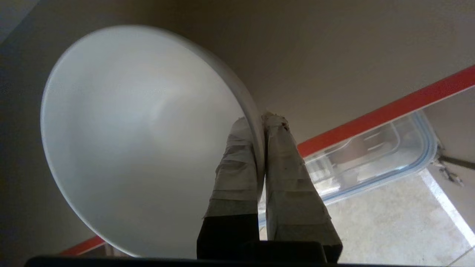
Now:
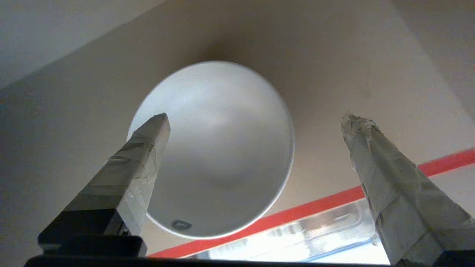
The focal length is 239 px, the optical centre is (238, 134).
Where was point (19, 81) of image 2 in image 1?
[10, 46]
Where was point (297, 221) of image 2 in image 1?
[325, 154]
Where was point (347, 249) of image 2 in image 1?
[383, 179]
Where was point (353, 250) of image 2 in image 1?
[389, 179]
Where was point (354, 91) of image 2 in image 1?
out of view
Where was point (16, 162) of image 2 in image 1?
[31, 130]
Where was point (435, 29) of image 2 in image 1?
out of view
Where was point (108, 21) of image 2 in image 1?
out of view
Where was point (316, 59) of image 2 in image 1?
out of view
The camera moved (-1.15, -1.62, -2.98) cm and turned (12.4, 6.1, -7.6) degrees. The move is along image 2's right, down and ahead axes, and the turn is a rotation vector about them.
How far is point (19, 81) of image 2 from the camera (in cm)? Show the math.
In image 1: (10, 46)
Lens distortion: small
Without the rotation = (10, 46) rotated by (-12.4, -6.1, 7.6) degrees = (-13, 63)
Shift in x = -13 − 19 = -32 px
Pixels from centre = -13 − 238 = -251 px
Depth = (focal length × move right − pixels from centre × move ahead) ÷ shift = (239 × (-1.15) − (-251) × (-2.98)) ÷ (-32) = (-274.85 − 747.98) ÷ (-32) = -1022.83 ÷ (-32) = 32.0 cm
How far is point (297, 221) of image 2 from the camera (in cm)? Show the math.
In image 1: (325, 154)
Lens distortion: small
Without the rotation = (325, 154) rotated by (-12.4, -6.1, 7.6) degrees = (294, 216)
Shift in y = 216 − 221 = -5 px, too small to triangulate
Depth ≈ 18.6 cm
